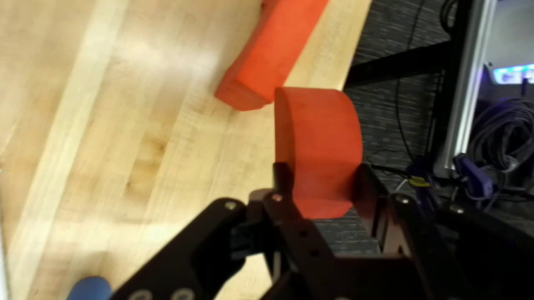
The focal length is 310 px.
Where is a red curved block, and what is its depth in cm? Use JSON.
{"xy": [318, 132], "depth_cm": 15.8}
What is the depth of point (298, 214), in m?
0.111
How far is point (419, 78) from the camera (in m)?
1.779
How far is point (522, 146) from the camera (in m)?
0.611
